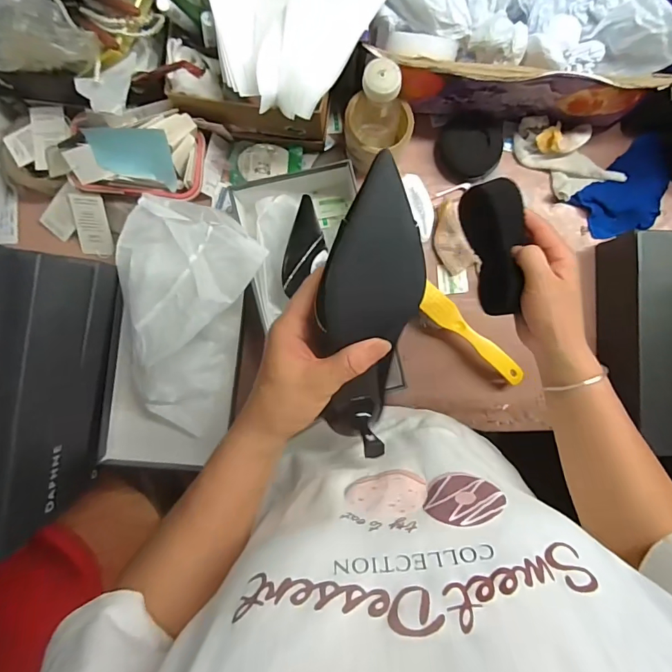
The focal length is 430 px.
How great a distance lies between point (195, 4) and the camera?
483 mm

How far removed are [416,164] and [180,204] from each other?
332mm

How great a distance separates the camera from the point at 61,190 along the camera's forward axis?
23.39 inches

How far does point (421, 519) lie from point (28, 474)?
0.412 meters

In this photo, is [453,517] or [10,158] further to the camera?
[10,158]

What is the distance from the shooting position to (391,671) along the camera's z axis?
0.202 metres

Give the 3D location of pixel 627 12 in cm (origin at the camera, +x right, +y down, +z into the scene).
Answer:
(34.8, -38.6, 46.8)

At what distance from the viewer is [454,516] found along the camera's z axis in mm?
276

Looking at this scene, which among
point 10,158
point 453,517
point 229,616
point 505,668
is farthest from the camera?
point 10,158

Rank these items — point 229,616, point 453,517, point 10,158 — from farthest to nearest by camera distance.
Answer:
point 10,158, point 453,517, point 229,616

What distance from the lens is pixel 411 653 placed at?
8.20 inches

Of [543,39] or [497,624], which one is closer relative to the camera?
[497,624]

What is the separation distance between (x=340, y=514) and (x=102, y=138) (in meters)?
0.521

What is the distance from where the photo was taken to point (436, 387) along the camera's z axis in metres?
0.628

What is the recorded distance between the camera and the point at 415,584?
240 mm

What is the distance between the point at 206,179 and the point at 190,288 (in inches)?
6.73

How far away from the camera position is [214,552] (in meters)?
0.328

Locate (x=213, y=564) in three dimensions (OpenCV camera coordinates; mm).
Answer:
(-86, 163, 328)

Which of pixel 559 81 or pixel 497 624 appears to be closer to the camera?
pixel 497 624

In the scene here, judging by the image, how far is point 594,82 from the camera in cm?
48.4

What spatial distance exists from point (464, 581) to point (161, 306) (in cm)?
43.6

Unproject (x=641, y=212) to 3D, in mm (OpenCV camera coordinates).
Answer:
(456, -184, 597)

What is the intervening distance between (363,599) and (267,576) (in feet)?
0.186
